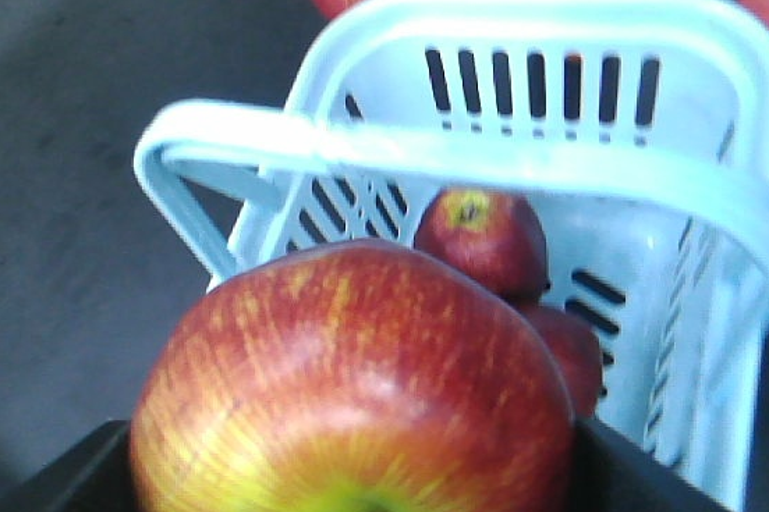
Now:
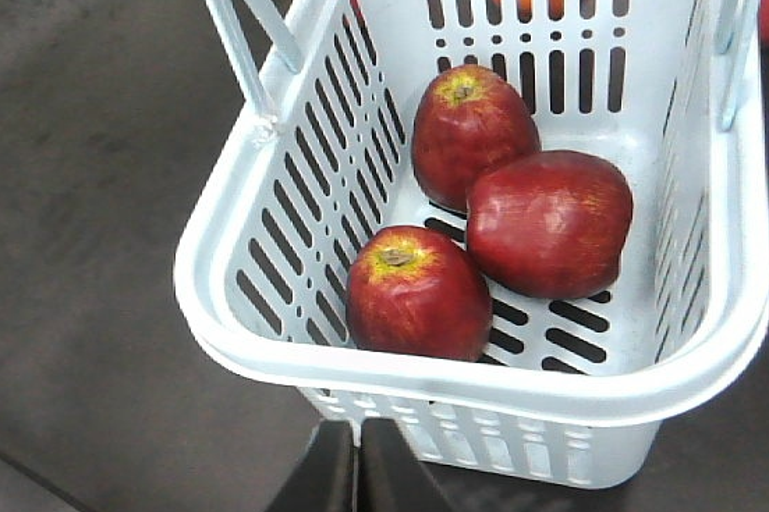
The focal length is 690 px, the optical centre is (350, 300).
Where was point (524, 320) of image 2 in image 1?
hidden
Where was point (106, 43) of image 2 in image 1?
[113, 25]
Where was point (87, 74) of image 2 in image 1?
[92, 63]
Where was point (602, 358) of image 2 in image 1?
hidden
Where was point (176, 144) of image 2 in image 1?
hidden
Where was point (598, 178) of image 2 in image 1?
[586, 353]
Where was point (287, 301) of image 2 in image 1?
hidden
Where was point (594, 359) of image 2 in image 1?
hidden
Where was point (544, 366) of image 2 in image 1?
hidden
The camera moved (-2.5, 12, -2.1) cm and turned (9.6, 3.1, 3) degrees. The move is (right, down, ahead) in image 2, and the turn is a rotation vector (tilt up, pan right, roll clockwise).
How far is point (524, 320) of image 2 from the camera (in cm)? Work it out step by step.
Match in image 1: hidden, so can't triangulate
Estimated depth: about 36.3 cm
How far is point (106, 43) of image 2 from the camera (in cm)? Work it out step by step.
Match in image 1: (113, 25)
Lens distortion: small
Corrected for the turn = (113, 25) rotated by (-9.6, -3.1, -3) degrees = (72, 161)
Shift in y = 161 - 43 = 118 px
Pixels from centre = 161 - 300 = -139 px
Depth = (focal length * move down - pixels from centre * move ahead) / shift = (690 * 12 - (-139) * (-2.1)) / 118 = (8280 - 291.9) / 118 = 7988.1 / 118 = 67.7 cm
